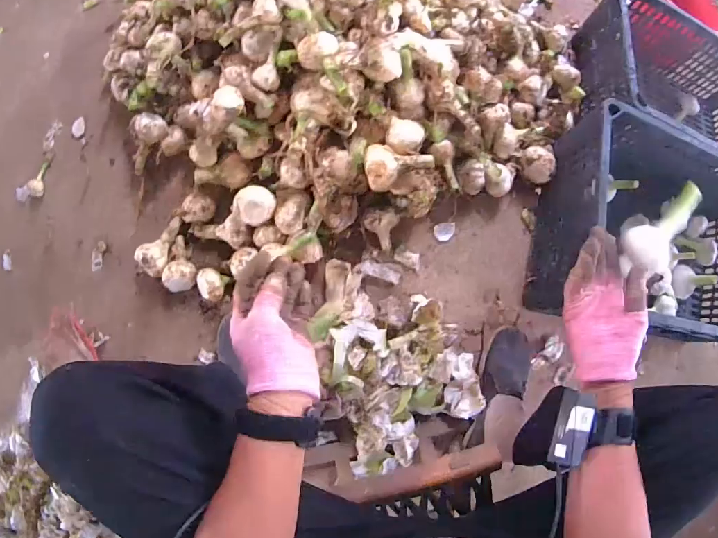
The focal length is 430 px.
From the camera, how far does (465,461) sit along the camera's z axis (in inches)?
18.72

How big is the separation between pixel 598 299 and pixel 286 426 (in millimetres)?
332

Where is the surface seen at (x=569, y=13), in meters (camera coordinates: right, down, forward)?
(0.480, -0.575, 0.753)

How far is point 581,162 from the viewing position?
0.557m

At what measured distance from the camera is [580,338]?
0.371m

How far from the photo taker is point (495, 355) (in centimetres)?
63.9

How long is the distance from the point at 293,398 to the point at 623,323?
30.8cm

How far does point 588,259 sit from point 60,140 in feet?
3.103

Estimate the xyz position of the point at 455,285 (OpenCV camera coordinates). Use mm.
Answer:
(156, 27, 684)

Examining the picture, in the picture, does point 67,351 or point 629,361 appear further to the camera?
point 67,351

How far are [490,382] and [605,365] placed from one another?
0.287 meters

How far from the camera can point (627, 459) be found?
0.308 metres

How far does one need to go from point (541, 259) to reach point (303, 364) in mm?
488

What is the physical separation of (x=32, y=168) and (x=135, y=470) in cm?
75.9

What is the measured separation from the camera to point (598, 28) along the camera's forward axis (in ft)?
2.060

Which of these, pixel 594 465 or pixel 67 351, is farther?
pixel 67 351

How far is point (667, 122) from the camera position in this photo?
490mm

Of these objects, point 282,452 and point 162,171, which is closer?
point 282,452

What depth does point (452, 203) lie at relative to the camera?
679 mm

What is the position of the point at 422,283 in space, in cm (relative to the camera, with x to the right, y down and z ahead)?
(10.3, 2.3, 68.8)

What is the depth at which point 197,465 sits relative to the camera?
31.1 cm
